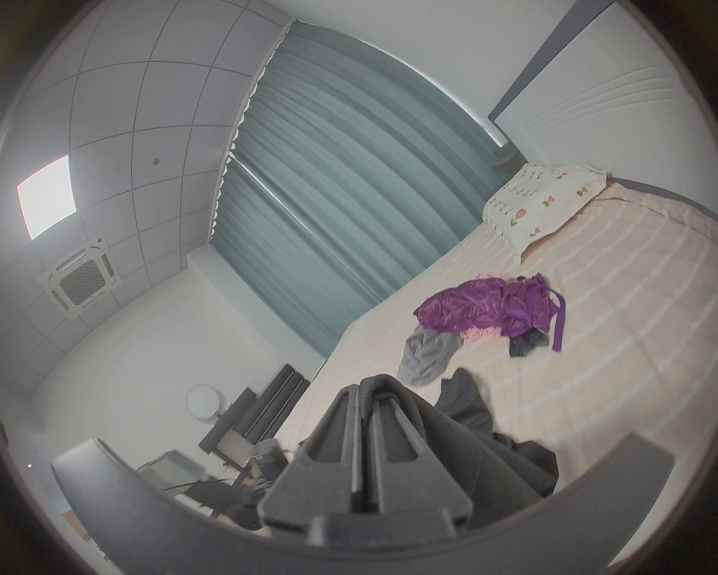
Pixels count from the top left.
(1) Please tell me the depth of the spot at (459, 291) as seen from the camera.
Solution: That's 1.8 ft.
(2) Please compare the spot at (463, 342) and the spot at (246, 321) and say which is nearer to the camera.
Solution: Pretty sure it's the spot at (463, 342).
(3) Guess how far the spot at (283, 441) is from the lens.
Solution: The depth is 2.9 ft.
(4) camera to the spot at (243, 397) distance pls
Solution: 6.8 ft from the camera.
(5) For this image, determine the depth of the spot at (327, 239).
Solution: The camera is 6.2 ft from the spot at (327, 239).
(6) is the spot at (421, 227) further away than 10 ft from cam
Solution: No
